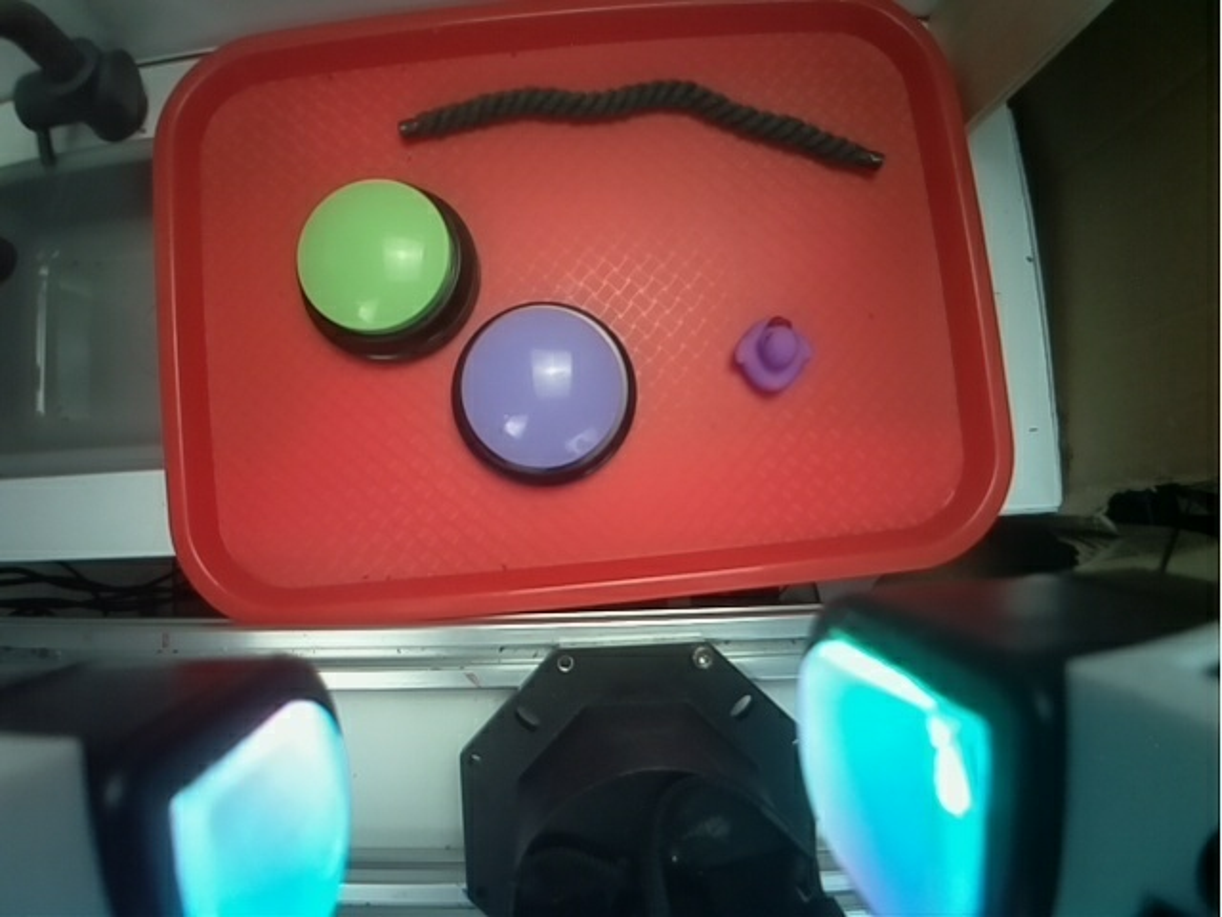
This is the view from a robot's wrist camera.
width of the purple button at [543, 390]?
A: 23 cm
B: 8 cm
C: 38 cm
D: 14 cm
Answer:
B
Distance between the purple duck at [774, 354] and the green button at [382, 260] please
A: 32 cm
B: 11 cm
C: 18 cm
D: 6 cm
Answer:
C
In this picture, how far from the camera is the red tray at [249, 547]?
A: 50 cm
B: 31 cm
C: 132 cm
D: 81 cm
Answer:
B
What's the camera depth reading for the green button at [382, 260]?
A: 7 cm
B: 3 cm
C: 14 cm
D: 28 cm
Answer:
D
